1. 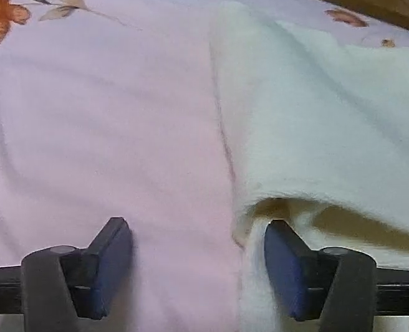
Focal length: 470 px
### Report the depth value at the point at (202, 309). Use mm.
136

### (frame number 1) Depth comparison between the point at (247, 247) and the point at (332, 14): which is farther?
point at (332, 14)

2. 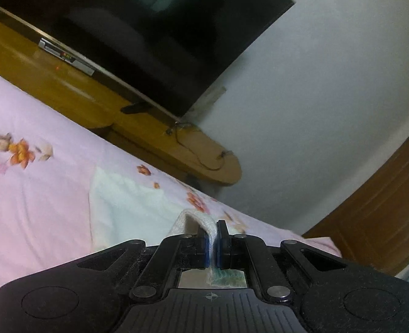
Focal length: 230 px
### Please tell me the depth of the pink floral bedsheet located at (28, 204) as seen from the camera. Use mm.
216

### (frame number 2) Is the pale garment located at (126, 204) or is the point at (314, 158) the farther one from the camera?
point at (314, 158)

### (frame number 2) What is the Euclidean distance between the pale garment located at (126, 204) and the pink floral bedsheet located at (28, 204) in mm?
163

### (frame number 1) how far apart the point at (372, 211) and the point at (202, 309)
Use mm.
70

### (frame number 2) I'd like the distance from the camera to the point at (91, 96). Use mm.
694

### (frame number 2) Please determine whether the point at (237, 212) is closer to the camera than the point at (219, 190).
yes

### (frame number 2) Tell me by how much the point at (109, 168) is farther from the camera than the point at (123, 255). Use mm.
304

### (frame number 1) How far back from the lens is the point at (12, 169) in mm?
154

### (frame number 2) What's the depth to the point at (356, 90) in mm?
1203

